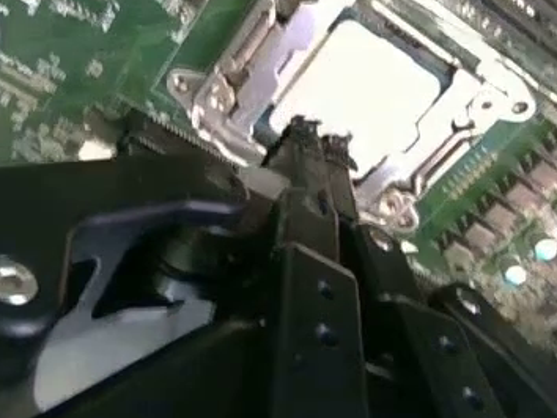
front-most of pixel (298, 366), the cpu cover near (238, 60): pixel (298, 366)
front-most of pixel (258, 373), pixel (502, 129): pixel (258, 373)
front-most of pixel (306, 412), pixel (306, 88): pixel (306, 412)
